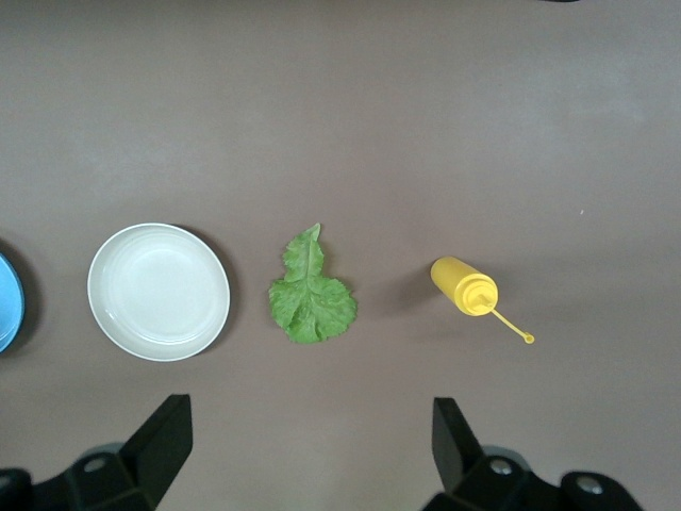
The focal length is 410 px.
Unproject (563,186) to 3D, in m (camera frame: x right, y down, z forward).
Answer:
(0.303, -0.097, 0.562)

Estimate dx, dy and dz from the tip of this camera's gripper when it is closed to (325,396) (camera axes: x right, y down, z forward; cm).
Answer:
(-1.6, 15.0, 45.4)

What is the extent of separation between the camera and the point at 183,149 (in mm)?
559

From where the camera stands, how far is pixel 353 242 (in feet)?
1.898

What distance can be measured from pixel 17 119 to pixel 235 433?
1.775 feet

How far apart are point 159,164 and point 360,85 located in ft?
0.962

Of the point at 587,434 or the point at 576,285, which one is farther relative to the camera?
the point at 587,434

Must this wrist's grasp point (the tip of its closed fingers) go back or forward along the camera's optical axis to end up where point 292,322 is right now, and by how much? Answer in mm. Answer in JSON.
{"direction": "forward", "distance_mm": 421}

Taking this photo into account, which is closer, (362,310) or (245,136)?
(245,136)

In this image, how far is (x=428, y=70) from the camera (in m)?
0.538

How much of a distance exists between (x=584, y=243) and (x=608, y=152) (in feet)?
0.412

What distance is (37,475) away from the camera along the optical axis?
645mm

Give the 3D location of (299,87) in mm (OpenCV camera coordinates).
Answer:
(-58, -224, 544)

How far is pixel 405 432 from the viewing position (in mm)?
626

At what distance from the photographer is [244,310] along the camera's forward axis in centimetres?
59.7

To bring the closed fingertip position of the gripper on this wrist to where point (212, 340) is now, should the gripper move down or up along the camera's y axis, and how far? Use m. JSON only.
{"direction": "down", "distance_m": 0.057}

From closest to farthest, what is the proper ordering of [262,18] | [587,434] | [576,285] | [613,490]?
1. [613,490]
2. [262,18]
3. [576,285]
4. [587,434]

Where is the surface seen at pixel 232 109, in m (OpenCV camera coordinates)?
(-0.148, -0.198, 0.549)

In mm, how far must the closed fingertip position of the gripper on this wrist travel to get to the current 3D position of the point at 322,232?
424

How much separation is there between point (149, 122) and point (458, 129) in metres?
0.416

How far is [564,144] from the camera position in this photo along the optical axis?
0.552 meters

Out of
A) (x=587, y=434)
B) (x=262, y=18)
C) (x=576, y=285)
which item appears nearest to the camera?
(x=262, y=18)

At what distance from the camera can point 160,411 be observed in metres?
0.134

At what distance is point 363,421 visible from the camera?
0.624 m

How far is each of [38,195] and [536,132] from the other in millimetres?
692

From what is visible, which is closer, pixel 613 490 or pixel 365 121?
pixel 613 490

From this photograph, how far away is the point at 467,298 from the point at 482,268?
0.162 metres
